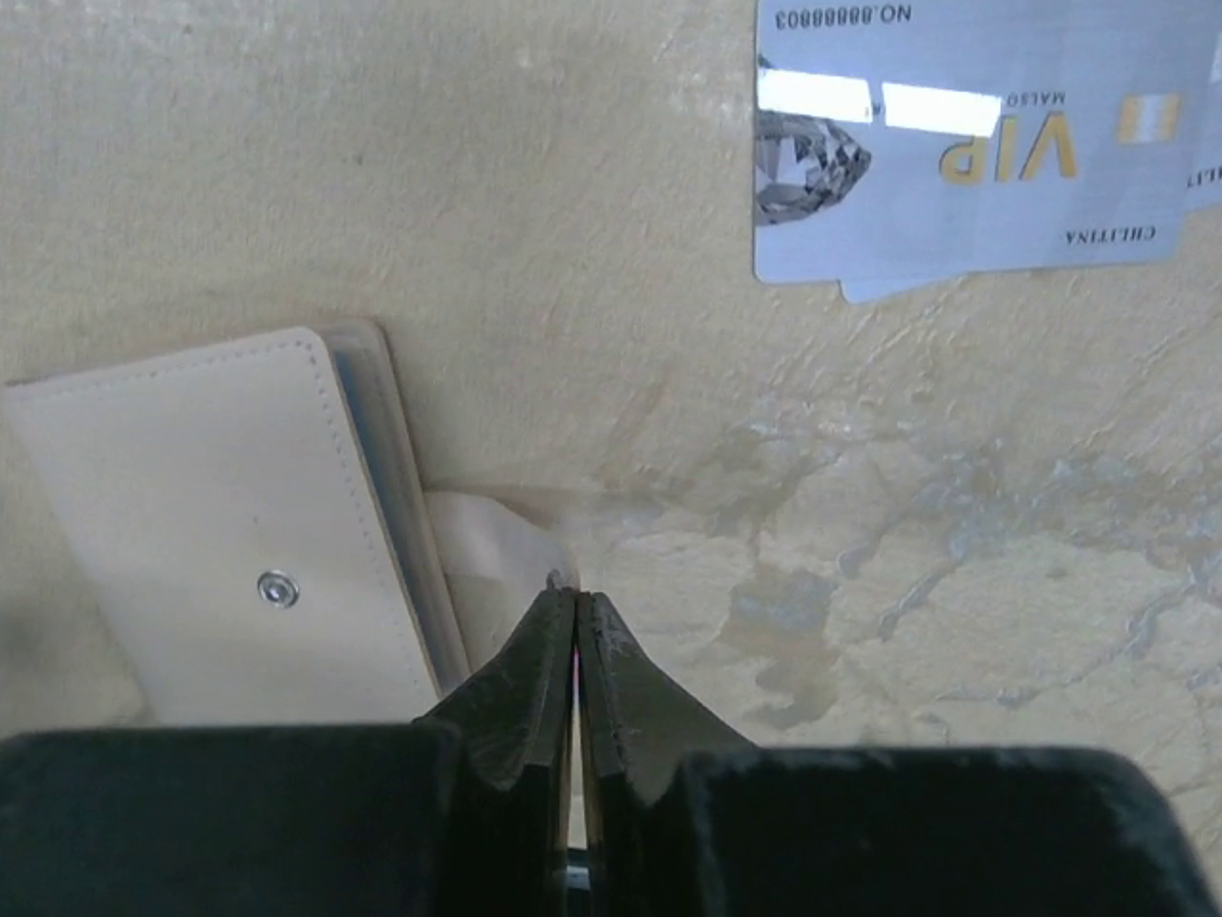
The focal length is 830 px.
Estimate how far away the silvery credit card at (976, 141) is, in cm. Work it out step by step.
Physical span ~ 8.6 cm
Opposite edges: (757, 141), (1192, 141)
Span in the image = 1192 - 757 = 435 px
Depth = focal length * physical span / span in the image = 830 * 8.6 / 435 = 16.4 cm
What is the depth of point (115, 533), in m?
0.179
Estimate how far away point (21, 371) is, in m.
0.179
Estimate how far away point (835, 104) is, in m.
0.158
